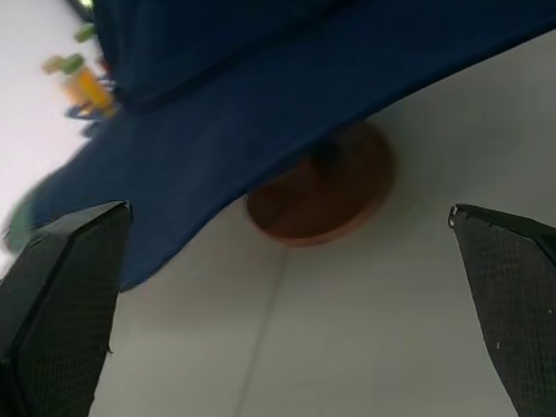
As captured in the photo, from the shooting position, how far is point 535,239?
79 millimetres

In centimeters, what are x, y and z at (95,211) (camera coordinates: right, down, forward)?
(-3.4, 0.1, 8.7)

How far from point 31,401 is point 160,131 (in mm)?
259

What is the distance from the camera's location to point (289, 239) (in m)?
0.367

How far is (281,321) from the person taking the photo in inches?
13.00

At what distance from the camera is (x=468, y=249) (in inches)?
3.89

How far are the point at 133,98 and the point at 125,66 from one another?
0.021 metres

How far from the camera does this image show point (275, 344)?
0.321 m

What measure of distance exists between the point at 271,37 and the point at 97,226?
0.781 feet

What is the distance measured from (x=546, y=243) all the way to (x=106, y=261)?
0.072 metres

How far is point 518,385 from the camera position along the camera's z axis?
85 mm

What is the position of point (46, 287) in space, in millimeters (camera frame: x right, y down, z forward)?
(-31, 11, 64)

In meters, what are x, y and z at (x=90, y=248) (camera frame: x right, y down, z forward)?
(-0.030, 0.006, 0.076)

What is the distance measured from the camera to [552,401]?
0.075 metres

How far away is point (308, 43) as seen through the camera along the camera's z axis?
0.919 feet

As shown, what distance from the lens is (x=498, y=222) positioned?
0.288 ft

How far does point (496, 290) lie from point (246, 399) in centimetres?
24.7

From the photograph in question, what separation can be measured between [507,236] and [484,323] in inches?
0.88
